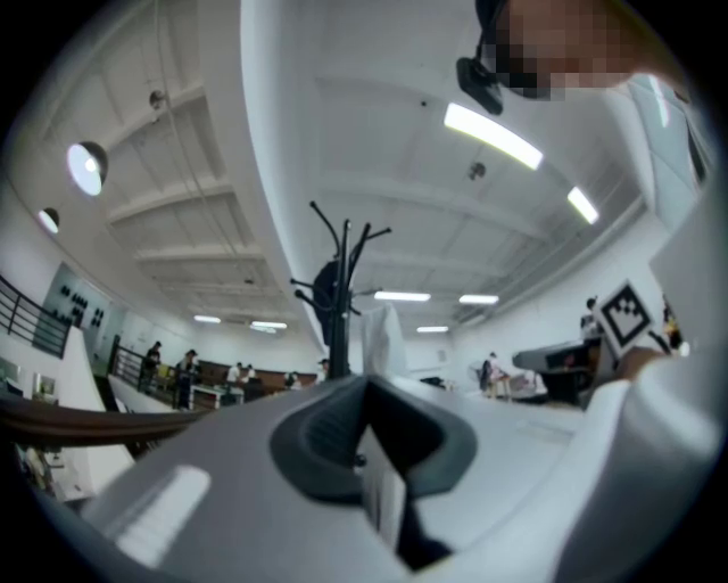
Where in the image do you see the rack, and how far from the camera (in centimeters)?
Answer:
column 338, row 292, 47 cm
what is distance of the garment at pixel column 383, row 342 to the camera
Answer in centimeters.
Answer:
Approx. 37 cm
